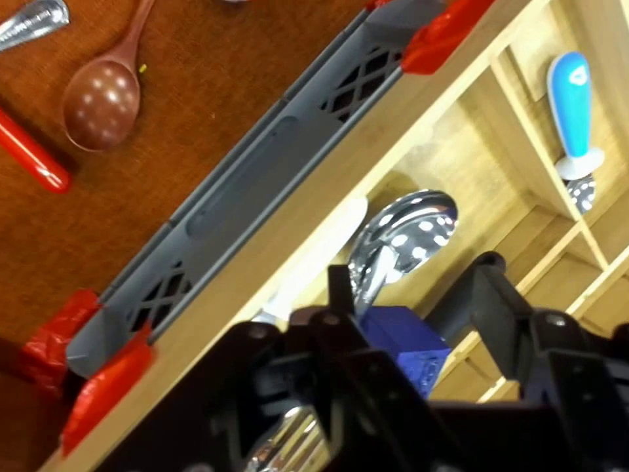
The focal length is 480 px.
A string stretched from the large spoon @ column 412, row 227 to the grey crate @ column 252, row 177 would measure 12.5 cm.
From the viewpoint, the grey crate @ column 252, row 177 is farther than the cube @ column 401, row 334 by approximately 5.0 cm.
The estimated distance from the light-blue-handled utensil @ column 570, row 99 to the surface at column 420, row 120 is 11.6 cm.
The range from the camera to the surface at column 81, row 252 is 36.5 cm.
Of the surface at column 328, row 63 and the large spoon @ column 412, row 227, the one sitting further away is the surface at column 328, row 63.
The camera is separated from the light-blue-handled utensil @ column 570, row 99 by 28.9 cm.
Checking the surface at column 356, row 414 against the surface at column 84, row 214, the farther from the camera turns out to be the surface at column 84, row 214.
